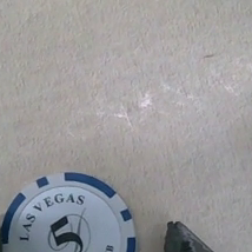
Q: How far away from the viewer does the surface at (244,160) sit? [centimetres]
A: 15.4 centimetres
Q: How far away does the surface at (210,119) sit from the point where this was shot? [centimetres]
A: 15.4 centimetres
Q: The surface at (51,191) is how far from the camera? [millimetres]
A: 150 millimetres
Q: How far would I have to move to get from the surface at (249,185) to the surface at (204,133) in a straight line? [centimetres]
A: 2.1 centimetres
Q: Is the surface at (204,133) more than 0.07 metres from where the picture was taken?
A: Yes
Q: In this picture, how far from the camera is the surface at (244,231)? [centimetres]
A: 15.3 centimetres
